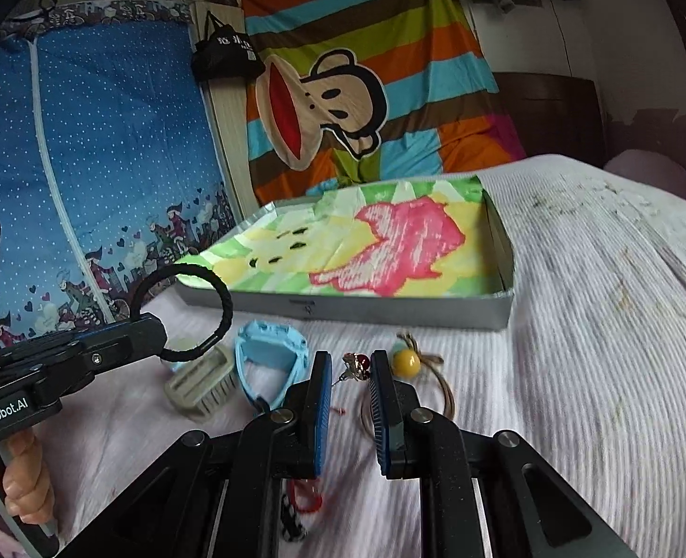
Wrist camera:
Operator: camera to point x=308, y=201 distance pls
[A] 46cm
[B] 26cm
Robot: A
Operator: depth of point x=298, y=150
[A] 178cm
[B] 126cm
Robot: B
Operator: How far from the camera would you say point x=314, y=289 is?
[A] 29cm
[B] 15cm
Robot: A
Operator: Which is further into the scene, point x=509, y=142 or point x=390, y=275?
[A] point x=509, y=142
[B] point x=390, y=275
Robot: A
